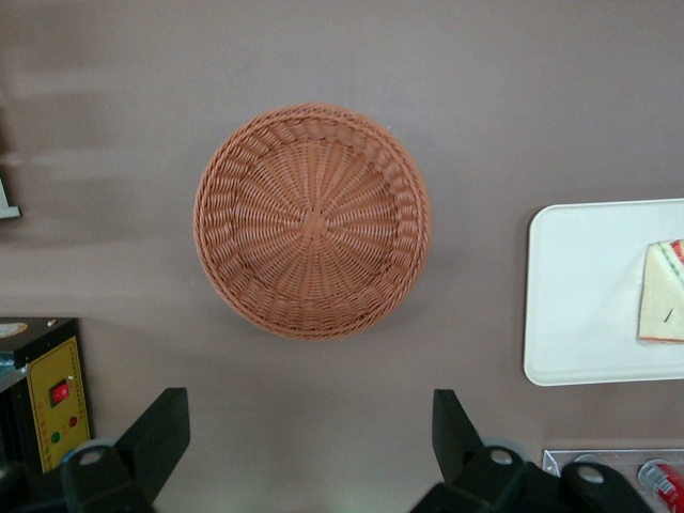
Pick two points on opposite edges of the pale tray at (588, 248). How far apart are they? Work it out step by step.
Real span ≈ 26.5 cm
Opposite edges: (603, 203), (603, 382)
Apparent span = 382 - 203 = 179 px
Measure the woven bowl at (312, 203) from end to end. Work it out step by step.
Real span ≈ 29.0 cm
Opposite edges: (312, 104), (312, 339)
Apparent span = 339 - 104 = 235 px
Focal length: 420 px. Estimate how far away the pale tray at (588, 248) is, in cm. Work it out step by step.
Distance from the camera = focal length · real span / apparent span = 420 · 26.5 / 179 = 62.2 cm
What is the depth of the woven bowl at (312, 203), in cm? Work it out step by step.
Distance from the camera = focal length · real span / apparent span = 420 · 29.0 / 235 = 51.8 cm
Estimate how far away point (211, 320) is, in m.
0.59
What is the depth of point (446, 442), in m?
0.13
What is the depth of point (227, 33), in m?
0.52
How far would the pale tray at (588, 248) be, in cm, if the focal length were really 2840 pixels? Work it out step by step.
Distance from the camera = focal length · real span / apparent span = 2840 · 26.5 / 179 = 420.4 cm
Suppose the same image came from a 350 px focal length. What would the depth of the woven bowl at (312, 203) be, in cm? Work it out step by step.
Distance from the camera = focal length · real span / apparent span = 350 · 29.0 / 235 = 43.2 cm
